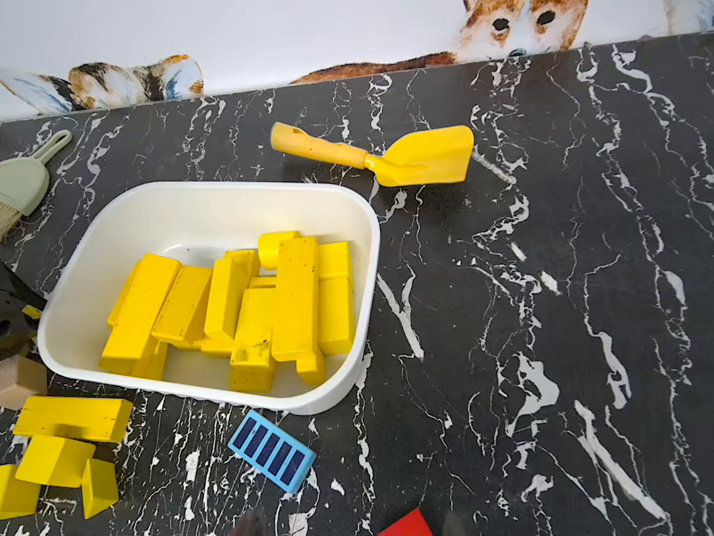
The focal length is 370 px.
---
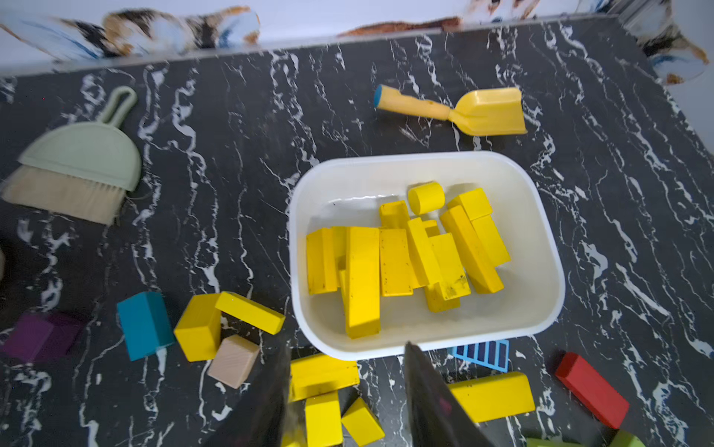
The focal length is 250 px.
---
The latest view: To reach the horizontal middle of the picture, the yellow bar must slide left.
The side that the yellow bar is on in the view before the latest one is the left.
